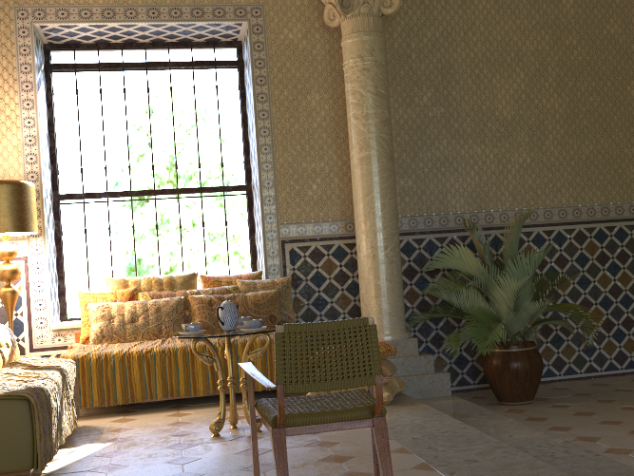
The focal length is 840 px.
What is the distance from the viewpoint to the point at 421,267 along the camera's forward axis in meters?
11.9

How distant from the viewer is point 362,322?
5.10 metres

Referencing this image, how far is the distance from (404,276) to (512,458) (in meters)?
5.63

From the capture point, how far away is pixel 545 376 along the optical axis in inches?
476

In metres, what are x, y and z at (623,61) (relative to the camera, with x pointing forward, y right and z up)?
(12.56, 4.60, 2.66)

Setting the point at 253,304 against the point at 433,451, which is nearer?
the point at 433,451

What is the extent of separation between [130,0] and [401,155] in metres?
4.23

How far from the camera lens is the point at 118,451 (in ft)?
25.0

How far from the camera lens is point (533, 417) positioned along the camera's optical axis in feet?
31.6

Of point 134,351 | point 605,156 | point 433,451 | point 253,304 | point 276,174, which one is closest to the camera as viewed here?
point 433,451

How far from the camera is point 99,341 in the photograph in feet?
33.8

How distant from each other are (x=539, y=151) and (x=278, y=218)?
13.0ft

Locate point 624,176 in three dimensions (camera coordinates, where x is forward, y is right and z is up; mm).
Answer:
(12474, 4603, 923)

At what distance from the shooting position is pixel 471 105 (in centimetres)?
1210

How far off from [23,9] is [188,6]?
2130mm

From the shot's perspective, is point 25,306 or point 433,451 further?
point 25,306

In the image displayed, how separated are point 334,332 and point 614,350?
8486mm

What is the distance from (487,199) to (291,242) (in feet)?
9.58

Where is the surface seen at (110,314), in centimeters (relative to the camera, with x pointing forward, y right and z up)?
(1035, -252, -94)

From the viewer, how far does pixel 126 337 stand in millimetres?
10367

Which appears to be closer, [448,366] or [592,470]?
[592,470]

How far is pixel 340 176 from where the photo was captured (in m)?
11.7

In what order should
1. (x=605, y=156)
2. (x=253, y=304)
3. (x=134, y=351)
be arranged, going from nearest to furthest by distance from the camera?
(x=134, y=351) → (x=253, y=304) → (x=605, y=156)
